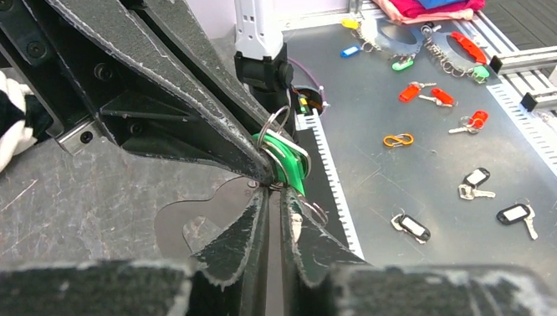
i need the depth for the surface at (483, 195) 0.550 m
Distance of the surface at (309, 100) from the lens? 0.695 m
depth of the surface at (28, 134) 0.623 m
